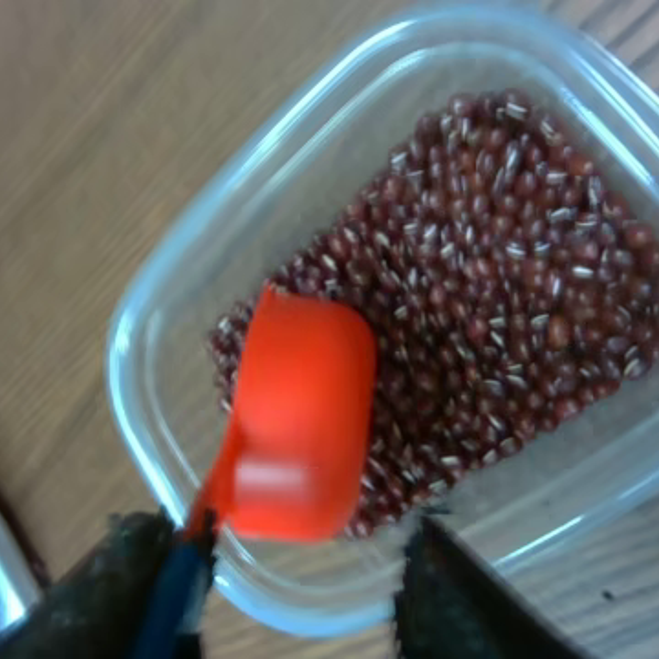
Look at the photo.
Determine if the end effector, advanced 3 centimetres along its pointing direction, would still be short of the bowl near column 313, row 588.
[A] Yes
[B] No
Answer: [A]
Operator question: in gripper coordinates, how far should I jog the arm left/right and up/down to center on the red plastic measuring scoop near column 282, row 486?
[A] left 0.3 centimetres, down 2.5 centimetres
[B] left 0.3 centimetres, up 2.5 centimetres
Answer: [A]
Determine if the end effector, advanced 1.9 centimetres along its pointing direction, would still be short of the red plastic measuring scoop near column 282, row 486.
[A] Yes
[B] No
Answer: [A]
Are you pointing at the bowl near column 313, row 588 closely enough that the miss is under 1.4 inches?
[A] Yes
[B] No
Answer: [B]
